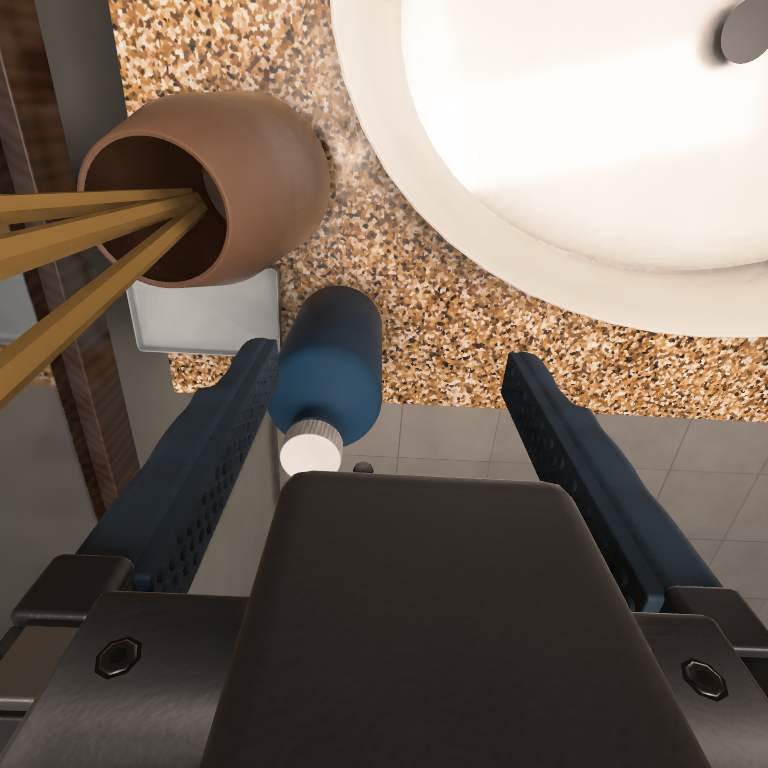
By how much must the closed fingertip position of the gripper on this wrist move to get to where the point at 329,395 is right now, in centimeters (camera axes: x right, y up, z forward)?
(-3.8, -1.4, 13.5)

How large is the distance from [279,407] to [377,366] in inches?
3.05

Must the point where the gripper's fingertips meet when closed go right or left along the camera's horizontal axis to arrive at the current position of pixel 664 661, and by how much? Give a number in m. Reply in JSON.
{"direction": "right", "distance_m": 0.031}

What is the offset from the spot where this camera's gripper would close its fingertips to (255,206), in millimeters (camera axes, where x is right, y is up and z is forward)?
(-65, 80, 60)

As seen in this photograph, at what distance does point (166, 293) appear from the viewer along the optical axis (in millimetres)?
446

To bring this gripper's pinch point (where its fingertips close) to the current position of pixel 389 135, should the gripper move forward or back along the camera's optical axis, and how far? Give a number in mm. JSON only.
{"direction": "forward", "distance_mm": 152}

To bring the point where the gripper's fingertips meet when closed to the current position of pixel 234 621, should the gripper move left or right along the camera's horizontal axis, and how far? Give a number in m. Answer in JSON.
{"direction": "left", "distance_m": 0.021}

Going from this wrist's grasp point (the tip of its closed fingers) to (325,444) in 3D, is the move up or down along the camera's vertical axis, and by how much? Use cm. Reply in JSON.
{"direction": "down", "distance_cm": 4.1}

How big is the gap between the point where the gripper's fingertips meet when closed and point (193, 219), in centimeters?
12.8

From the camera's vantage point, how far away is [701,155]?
393mm

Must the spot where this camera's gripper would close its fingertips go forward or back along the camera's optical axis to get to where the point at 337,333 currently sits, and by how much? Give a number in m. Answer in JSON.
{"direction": "forward", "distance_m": 0.171}

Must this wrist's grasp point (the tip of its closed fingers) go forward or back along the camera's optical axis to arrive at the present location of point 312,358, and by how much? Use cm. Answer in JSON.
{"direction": "forward", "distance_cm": 14.3}

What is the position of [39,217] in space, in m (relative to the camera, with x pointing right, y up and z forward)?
(-0.098, 0.047, 0.134)

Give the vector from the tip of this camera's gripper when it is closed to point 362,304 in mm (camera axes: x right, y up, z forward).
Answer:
(-22, 65, 250)

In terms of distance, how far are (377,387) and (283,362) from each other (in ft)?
0.218

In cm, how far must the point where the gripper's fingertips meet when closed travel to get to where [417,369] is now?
32.5

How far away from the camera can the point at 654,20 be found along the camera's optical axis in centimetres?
35.0

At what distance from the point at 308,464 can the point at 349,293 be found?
20.0 cm

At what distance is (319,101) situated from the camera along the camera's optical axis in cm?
37.9

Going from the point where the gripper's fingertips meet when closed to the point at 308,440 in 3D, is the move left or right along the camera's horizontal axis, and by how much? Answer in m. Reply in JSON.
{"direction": "left", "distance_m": 0.046}
